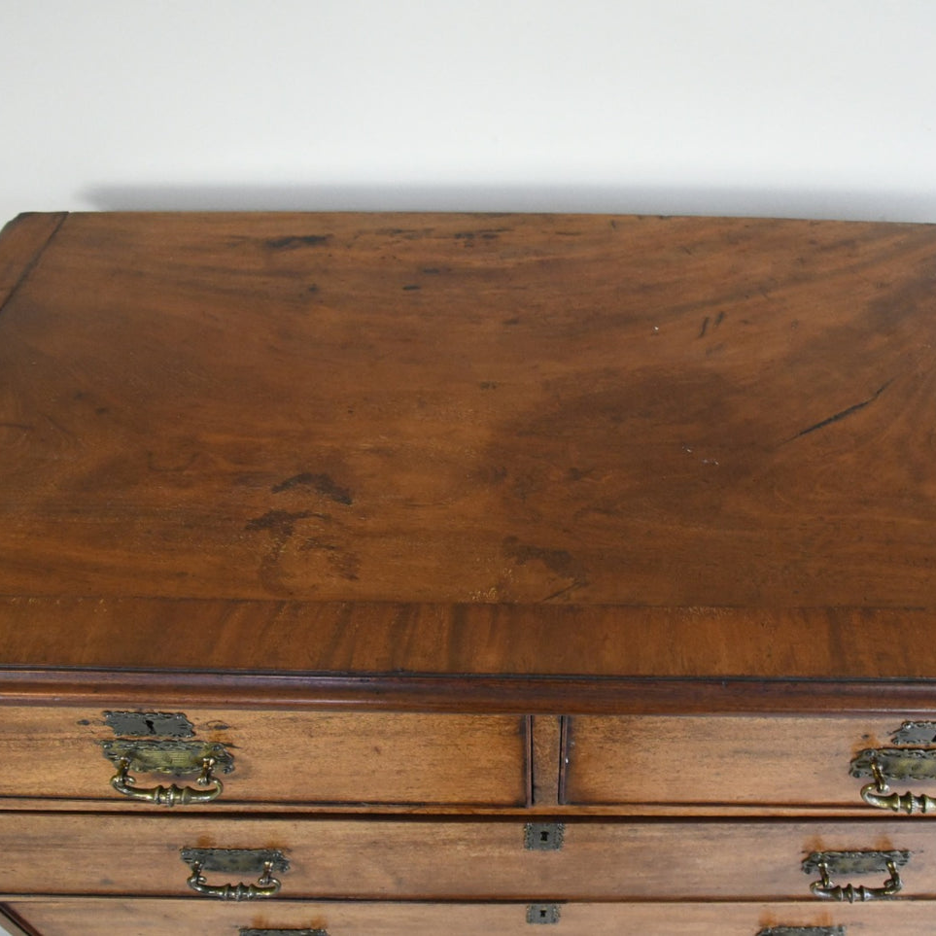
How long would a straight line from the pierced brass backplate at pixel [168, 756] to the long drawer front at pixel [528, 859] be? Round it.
28 cm.
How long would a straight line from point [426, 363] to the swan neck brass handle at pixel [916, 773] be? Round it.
45 cm.
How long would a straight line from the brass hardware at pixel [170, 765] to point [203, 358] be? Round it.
29 cm.
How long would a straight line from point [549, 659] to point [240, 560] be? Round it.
21 cm.
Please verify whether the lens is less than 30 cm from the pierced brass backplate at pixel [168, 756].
No.
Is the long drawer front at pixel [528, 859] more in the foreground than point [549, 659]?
No.
